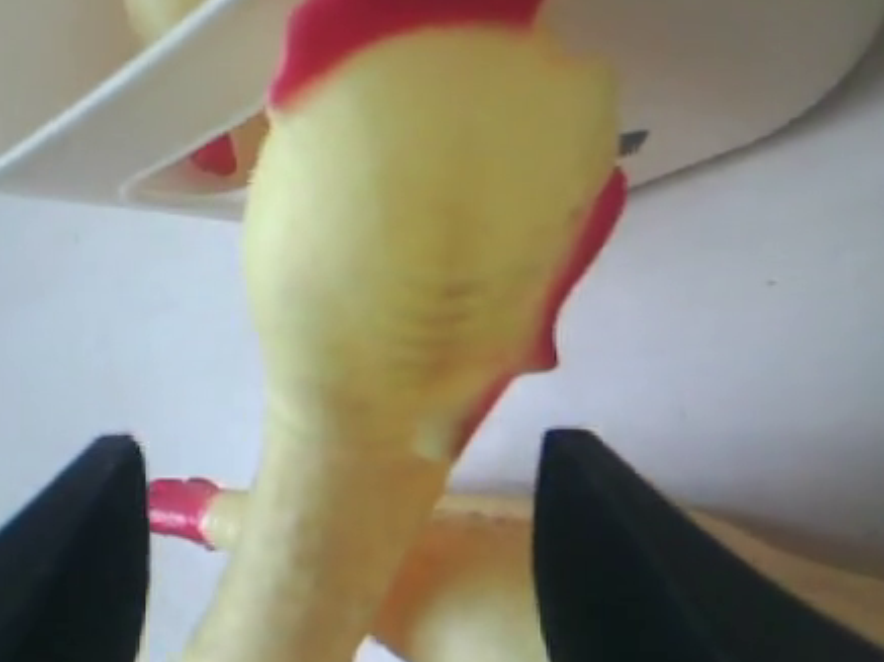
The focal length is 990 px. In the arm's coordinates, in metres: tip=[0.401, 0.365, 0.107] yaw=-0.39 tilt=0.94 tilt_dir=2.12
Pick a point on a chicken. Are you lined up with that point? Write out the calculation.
Chicken: pixel (435, 189)
Going straight down, the gripper lands at: (791, 457)
Offset right in the picture ~ 0.013 m, after correcting for the viewing angle (in raw pixels, the point is left of the landing spot)
Offset up in the picture ~ 0.038 m
Picture right, in the arm's axes = (cos(yaw), sin(yaw)) = (cos(-0.39), sin(-0.39)) = (0.925, -0.380)
Picture up, in the arm's axes = (-sin(yaw), cos(yaw)) = (0.380, 0.925)
Move = offset right * picture right + offset up * picture up = 0.013 * (0.925, -0.380) + 0.038 * (0.380, 0.925) = (0.026, 0.030) m
Target = tip + move = (0.401, 0.365) + (0.026, 0.030) = (0.427, 0.395) m
Length of the move = sqrt(0.026**2 + 0.030**2) = 0.040 m
Lined up (within 0.02 m)? 0.040 >= 0.02, so no
